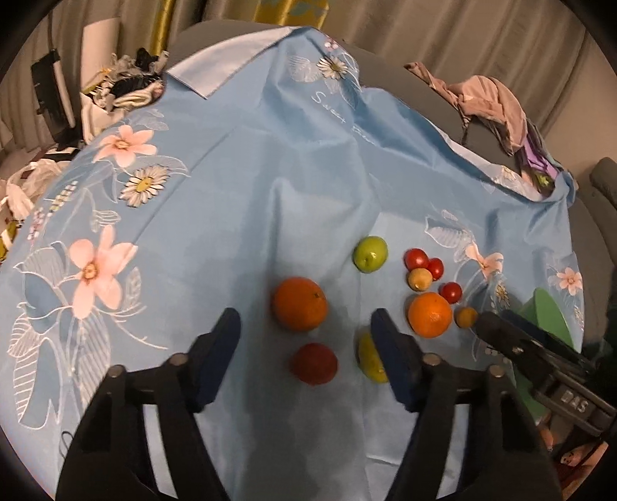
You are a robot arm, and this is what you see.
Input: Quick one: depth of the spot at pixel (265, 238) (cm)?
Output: approx. 19.7 centimetres
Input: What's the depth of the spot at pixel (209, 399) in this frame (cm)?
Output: approx. 6.7 centimetres
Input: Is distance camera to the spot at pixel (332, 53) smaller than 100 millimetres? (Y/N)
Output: N
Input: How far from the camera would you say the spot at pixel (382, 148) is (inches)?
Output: approx. 18.5 inches
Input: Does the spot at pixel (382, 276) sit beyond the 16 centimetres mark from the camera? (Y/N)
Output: Y
